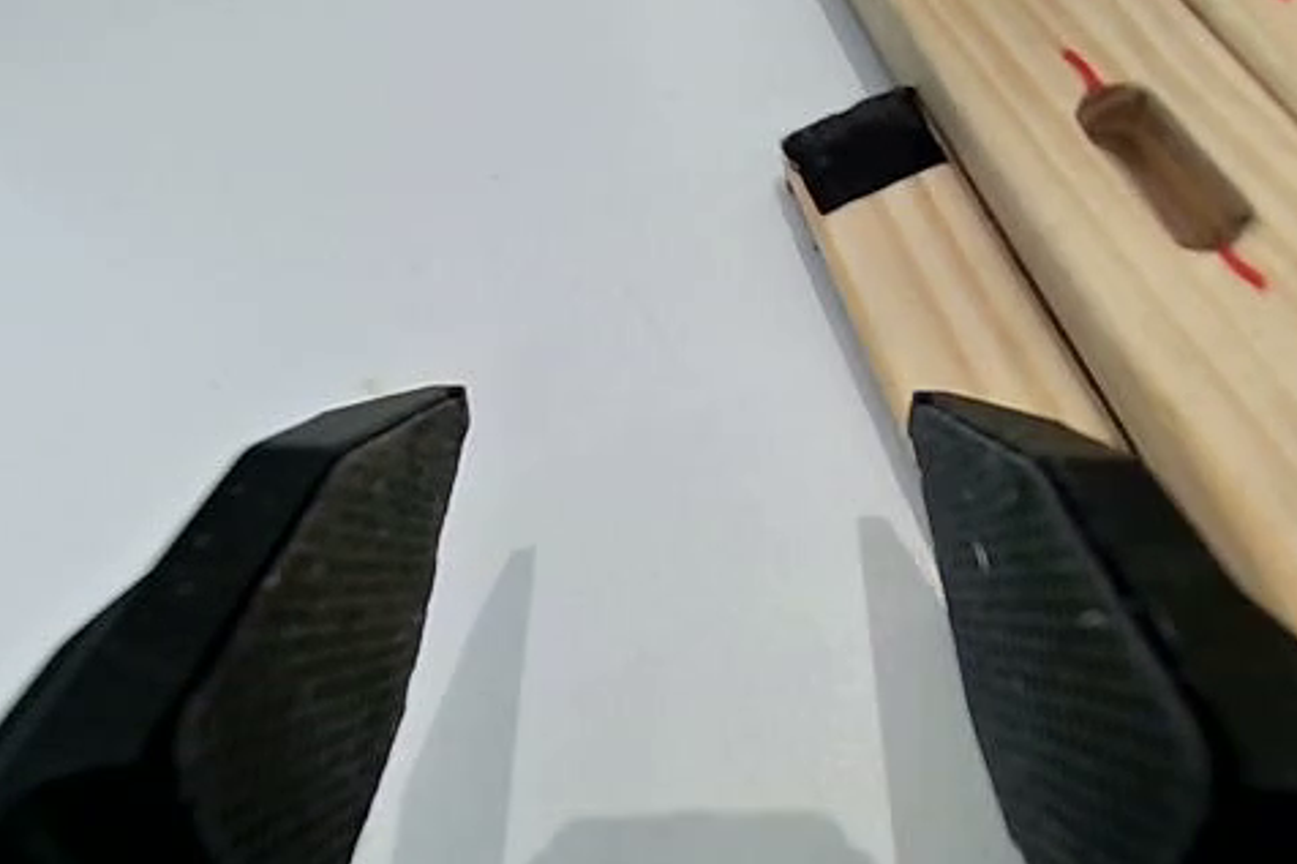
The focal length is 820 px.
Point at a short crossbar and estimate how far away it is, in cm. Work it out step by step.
Location: (957, 301)
Endpoints: (862, 350), (1013, 257)
Size in pixels = sqrt((1013 - 862)^2 + (350 - 257)^2) = 177 px
Physical size: about 2.6 cm
Distance from the camera = focal length * physical size / size in pixels = 820 * 2.6 / 177 = 12.0 cm
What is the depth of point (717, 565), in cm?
13.0
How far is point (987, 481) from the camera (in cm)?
7.8
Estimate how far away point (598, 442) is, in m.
0.15
